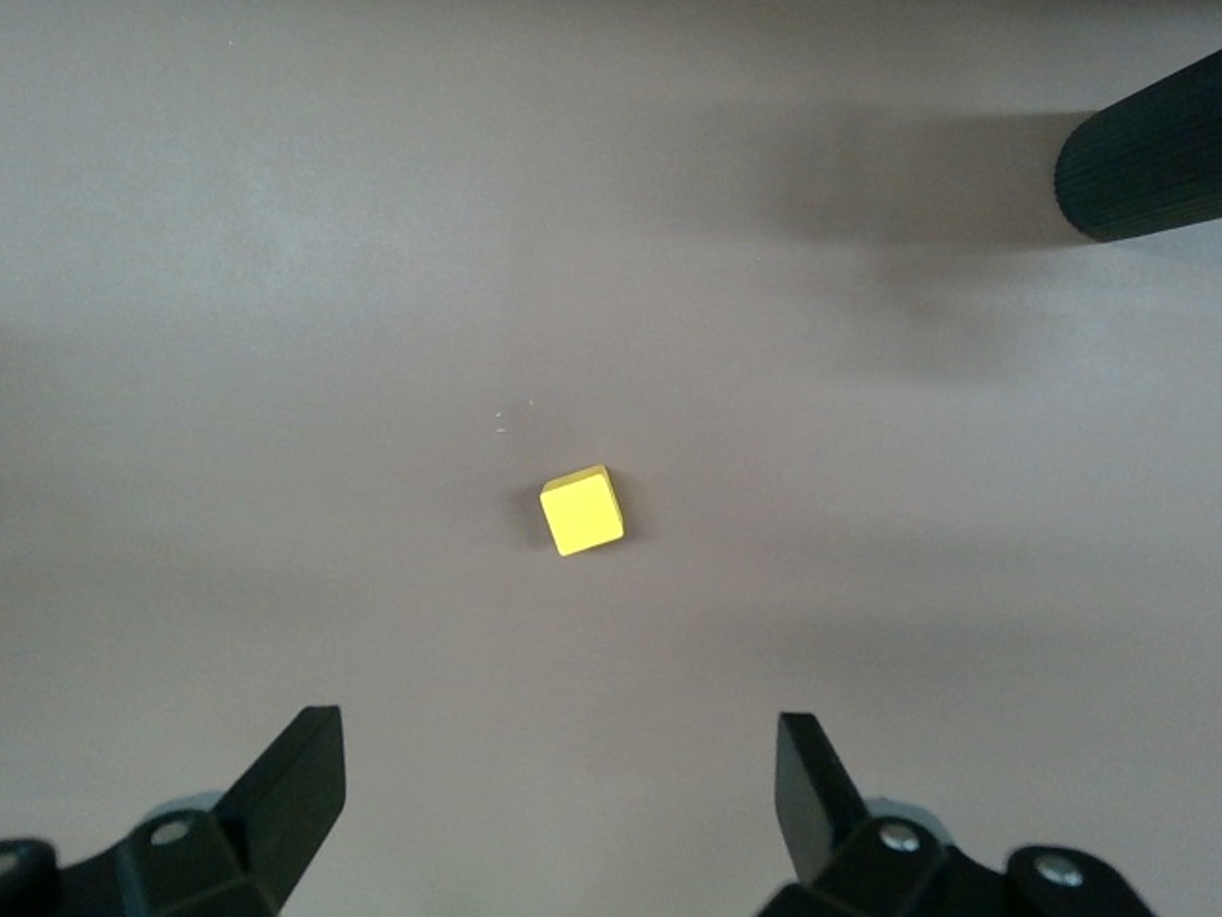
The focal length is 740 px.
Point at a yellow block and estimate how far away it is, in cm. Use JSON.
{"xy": [579, 501], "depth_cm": 53.3}
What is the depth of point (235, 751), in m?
0.62
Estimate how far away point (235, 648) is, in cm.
60.3
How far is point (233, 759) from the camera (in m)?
0.62
